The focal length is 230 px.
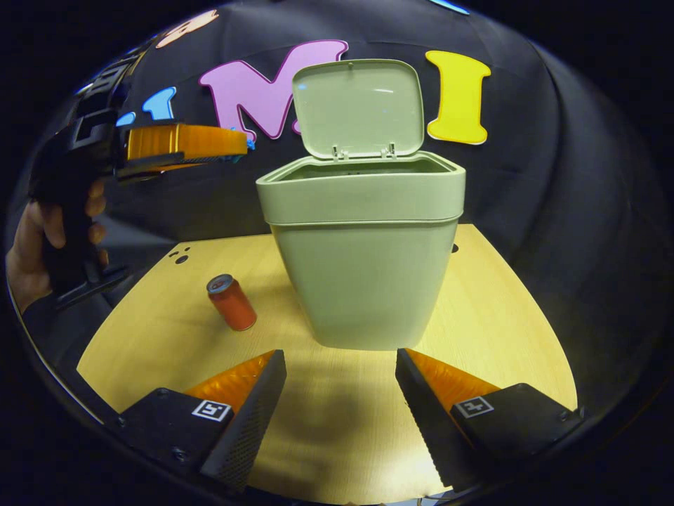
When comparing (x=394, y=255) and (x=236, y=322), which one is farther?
(x=236, y=322)

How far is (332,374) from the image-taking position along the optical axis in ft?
0.897

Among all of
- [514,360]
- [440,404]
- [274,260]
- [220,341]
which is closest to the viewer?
[440,404]

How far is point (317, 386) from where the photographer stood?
259 mm

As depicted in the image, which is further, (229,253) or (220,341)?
(229,253)

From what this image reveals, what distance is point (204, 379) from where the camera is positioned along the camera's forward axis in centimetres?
27.2

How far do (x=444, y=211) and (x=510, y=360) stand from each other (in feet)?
0.908

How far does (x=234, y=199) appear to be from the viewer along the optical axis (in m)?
0.585

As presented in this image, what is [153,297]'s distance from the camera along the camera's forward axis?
19.25 inches

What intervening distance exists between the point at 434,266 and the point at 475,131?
1.496ft

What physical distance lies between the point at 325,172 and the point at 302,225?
0.611 feet

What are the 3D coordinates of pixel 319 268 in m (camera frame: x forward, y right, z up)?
(0.219, -0.017, -0.017)

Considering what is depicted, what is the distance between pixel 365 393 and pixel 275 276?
359 millimetres

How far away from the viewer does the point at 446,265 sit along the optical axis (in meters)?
0.199

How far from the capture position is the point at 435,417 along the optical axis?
0.219ft

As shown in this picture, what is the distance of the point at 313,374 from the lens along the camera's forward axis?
0.278m

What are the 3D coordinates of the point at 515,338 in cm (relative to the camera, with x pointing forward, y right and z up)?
(24.8, 28.2, -14.9)

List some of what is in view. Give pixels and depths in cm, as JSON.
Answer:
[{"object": "garbage bin", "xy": [365, 274], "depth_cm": 21.1}, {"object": "desktop", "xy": [505, 316], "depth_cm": 29.1}, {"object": "red pop can", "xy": [232, 302], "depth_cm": 33.6}]
